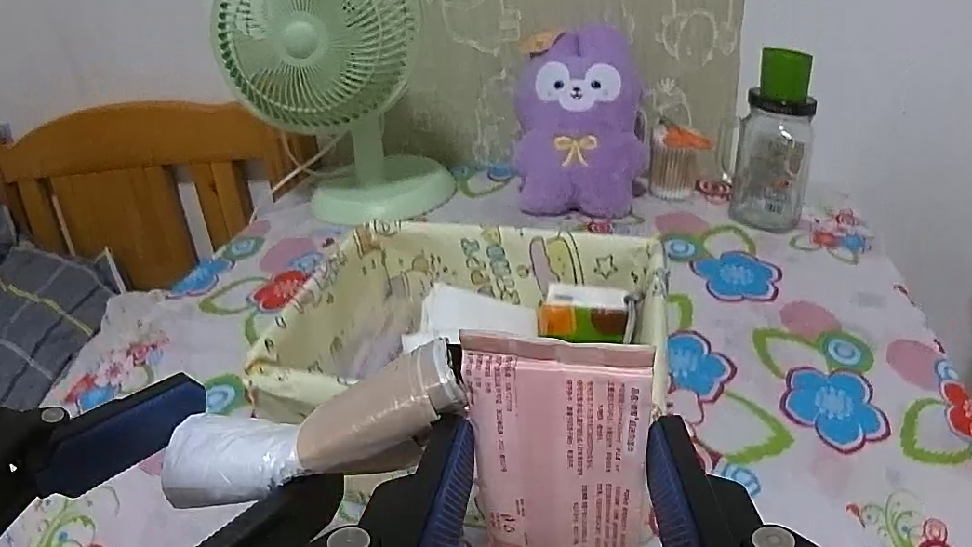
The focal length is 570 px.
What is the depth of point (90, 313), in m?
0.741
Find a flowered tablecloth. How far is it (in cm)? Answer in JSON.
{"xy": [824, 488], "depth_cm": 29.5}
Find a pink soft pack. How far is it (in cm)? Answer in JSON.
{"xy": [564, 451], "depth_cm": 12.0}
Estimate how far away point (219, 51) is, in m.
0.460
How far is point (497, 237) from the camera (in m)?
0.355
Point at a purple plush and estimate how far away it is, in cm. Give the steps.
Position in the image: (582, 126)
Edges: (519, 120), (640, 120)
Apparent span = 640 − 519 = 121 px
True span ≈ 12.9 cm
Depth = focal length × true span ÷ apparent span = 570 × 12.9 ÷ 121 = 60.8 cm
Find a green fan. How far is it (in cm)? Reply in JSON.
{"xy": [322, 42], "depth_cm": 44.4}
